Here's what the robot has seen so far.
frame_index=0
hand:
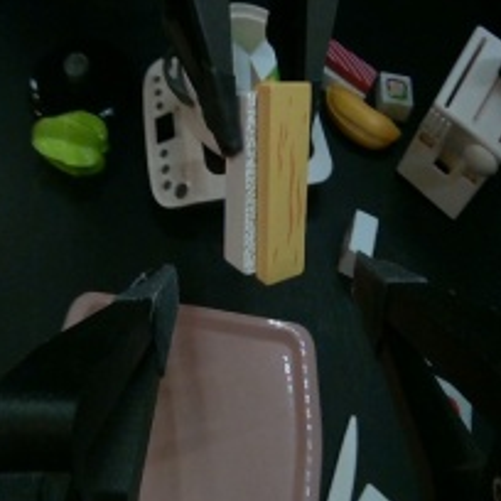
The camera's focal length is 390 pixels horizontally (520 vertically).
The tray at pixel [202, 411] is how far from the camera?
Around 33.5 cm.
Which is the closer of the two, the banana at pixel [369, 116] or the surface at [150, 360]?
The nearer one is the surface at [150, 360].
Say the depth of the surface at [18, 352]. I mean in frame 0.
Its depth is about 34.4 cm.
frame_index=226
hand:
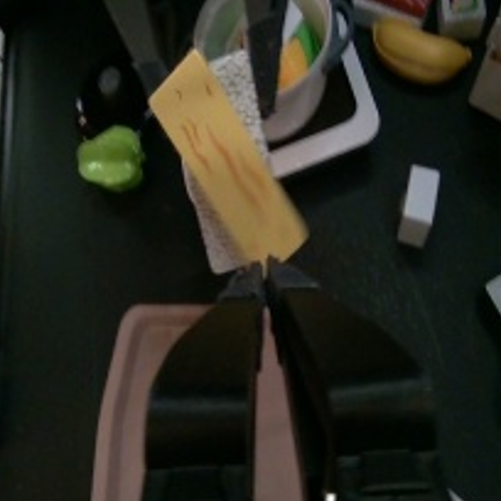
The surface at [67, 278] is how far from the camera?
About 39.8 cm from the camera.
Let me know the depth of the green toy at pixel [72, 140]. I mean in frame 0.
It's about 38.6 cm away.
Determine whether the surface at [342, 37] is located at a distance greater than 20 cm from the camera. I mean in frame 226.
Yes.
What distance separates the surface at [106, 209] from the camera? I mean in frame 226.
Around 41.6 cm.
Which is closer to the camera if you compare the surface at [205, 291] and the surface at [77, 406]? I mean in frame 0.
The surface at [77, 406] is in front.
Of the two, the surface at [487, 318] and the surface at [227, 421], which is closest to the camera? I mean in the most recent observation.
It looks like the surface at [227, 421] is nearer.
